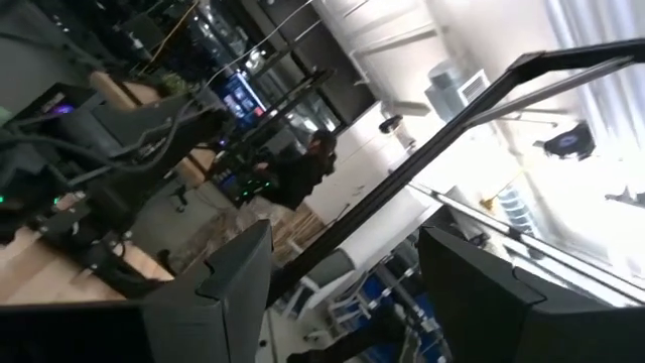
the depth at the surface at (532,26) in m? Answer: about 2.12 m
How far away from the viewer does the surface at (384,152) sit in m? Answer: about 5.52 m
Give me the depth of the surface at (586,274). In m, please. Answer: about 2.32 m
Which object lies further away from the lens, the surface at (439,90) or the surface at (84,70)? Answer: the surface at (84,70)
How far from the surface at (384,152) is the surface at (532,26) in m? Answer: about 3.46 m
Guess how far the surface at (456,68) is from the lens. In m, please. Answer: about 2.94 m
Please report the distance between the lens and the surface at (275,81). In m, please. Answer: about 4.94 m
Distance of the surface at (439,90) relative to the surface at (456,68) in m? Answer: about 0.23 m
